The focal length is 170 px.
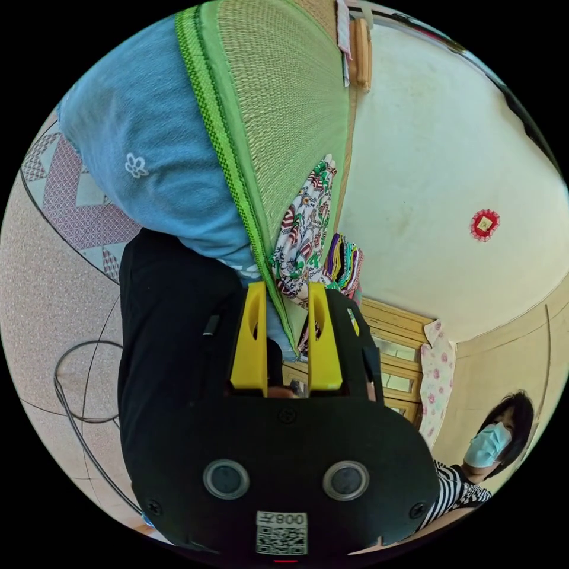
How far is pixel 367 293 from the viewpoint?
81.88 inches

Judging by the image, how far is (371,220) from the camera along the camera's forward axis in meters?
1.251

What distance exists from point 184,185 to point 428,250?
1.768 meters

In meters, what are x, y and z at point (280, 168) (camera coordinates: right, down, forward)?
(-0.007, -0.149, 0.177)

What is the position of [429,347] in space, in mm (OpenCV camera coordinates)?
(1928, 782, 1687)

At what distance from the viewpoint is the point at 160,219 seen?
6.12 inches

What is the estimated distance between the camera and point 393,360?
1.762 metres

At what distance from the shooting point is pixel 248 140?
10.6cm

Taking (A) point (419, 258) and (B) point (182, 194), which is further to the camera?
(A) point (419, 258)

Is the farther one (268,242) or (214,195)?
(268,242)

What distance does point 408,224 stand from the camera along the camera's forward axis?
1109 mm

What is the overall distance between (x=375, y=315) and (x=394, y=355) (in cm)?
59.1

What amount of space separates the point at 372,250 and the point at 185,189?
5.564ft

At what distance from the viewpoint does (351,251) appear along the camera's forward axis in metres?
1.289

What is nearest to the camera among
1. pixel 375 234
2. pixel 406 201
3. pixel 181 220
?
pixel 181 220

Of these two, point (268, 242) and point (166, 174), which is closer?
point (166, 174)

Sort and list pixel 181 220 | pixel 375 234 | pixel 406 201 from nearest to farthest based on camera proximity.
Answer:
1. pixel 181 220
2. pixel 406 201
3. pixel 375 234

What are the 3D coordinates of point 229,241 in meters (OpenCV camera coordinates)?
(-0.064, -0.053, 0.177)

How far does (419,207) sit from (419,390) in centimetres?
212.9

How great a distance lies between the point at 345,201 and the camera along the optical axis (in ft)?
3.977

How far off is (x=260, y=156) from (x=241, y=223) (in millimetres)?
72

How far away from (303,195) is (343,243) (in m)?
1.132

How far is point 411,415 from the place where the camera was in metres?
1.388
